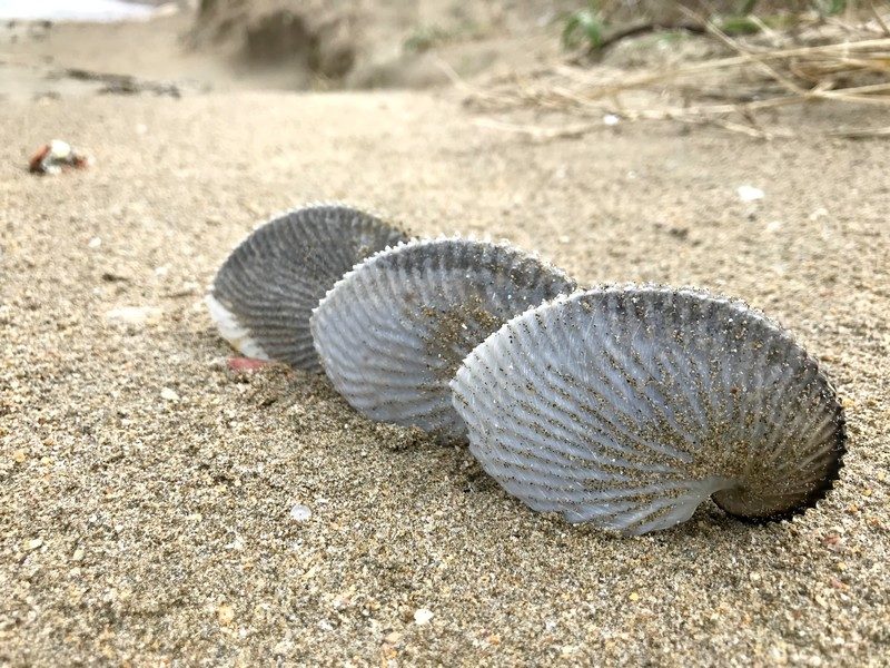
> How much distance lies between the smallest shell at [290, 277] and the seashell at [652, 410], point to point?
1) 0.098 m
2) 0.186 m
1
> Estimate how far from the lens the seashell at [652, 410] is.
1) 0.202 m
2) 0.125 m
1
> Give me the depth of the smallest shell at [290, 277].
1) 0.179 m
2) 0.262 m
2
> What does the seashell at [652, 410] measure lengthwise?
1) 0.037 m
2) 0.070 m
3) 0.133 m
2
